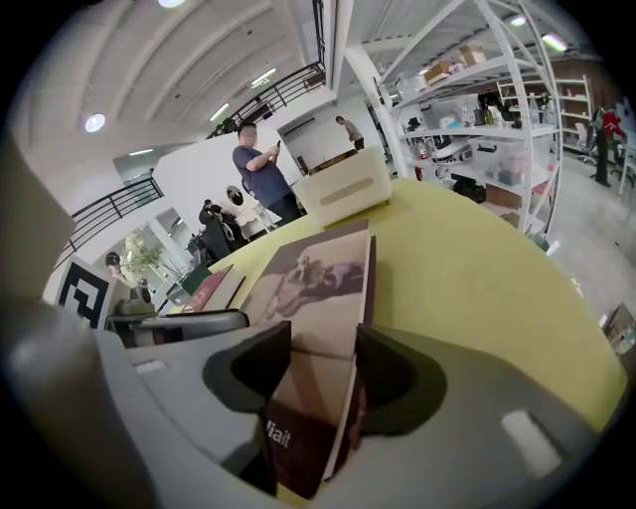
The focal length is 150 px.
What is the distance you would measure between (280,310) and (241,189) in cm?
402.8

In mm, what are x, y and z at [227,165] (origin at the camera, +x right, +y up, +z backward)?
(-2241, 1995, -2928)

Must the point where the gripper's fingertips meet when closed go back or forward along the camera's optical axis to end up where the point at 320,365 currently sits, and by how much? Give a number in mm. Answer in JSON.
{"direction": "back", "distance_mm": 22}

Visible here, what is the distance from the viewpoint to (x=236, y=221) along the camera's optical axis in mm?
3403

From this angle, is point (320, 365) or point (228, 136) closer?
point (320, 365)

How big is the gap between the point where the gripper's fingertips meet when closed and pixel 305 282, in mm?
35

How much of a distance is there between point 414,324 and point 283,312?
0.123m

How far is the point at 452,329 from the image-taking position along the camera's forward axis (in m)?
0.099

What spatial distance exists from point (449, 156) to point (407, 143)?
1.040m

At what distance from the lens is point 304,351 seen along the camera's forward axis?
0.096 meters

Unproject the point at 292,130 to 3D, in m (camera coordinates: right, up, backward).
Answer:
(-0.999, 4.055, -4.275)

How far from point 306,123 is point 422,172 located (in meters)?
4.311

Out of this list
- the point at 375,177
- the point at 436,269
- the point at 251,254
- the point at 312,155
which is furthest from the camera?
the point at 312,155

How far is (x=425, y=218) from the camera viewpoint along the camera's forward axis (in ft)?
0.744

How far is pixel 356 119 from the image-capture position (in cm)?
422.6

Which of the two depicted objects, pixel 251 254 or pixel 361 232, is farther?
pixel 251 254

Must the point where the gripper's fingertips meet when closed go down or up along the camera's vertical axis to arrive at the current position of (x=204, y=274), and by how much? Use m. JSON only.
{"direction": "down", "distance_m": 0.050}

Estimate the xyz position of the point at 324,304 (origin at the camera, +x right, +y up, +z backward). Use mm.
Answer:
(2, -42, -112)

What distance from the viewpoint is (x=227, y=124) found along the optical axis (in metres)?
3.584

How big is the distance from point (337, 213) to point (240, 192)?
12.815 ft

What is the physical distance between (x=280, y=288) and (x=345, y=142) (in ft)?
20.002

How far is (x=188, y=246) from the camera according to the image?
3.384 m

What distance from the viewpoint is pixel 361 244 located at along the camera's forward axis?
0.132m

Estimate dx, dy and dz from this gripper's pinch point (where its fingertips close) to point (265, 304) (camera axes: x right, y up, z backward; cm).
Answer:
(-4.8, 0.0, -2.9)

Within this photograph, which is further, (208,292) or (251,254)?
(251,254)

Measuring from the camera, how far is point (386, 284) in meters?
0.173

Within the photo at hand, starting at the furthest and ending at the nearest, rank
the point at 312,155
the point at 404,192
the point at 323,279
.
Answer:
the point at 312,155
the point at 404,192
the point at 323,279
